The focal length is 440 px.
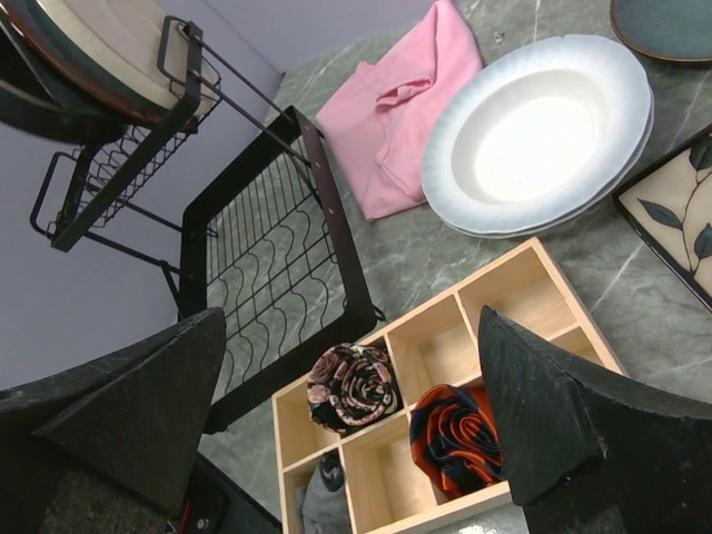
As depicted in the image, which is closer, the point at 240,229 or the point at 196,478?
the point at 196,478

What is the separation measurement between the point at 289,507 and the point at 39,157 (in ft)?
2.113

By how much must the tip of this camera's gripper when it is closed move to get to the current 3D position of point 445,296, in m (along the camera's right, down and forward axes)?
(0.074, 0.009, 0.225)

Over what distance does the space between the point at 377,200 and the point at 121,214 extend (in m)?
0.411

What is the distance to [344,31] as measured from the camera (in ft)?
2.514

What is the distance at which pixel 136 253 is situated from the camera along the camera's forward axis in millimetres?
609

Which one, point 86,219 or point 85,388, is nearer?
point 85,388

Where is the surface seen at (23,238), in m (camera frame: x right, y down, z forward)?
(-0.523, -0.040, 0.663)

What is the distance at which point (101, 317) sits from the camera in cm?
74.7

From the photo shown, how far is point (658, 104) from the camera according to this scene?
380 millimetres

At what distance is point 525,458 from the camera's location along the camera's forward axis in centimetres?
10.2

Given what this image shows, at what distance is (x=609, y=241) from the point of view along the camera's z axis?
1.178 feet

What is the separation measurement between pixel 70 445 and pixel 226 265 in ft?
2.132

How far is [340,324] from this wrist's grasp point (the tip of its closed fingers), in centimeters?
28.2

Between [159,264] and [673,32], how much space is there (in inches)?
25.94

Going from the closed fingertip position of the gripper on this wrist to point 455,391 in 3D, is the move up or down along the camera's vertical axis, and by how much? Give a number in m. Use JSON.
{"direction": "down", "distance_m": 0.073}

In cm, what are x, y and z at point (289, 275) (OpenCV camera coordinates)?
(-9.9, 1.4, 58.0)

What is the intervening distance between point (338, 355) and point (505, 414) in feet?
0.975

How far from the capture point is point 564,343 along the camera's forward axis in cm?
31.1

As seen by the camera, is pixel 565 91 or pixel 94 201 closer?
pixel 565 91

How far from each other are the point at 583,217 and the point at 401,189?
0.669ft

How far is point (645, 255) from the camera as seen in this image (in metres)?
0.338

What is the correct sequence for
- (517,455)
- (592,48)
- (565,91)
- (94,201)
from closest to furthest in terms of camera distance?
(517,455) → (592,48) → (565,91) → (94,201)

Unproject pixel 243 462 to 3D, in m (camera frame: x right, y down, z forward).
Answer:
(-0.147, 0.239, 0.526)

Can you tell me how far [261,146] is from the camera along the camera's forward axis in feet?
2.335

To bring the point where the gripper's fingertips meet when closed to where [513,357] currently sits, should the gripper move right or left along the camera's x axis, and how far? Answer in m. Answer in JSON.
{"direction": "right", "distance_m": 0.043}

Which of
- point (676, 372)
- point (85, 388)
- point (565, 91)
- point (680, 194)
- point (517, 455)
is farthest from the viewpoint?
point (565, 91)
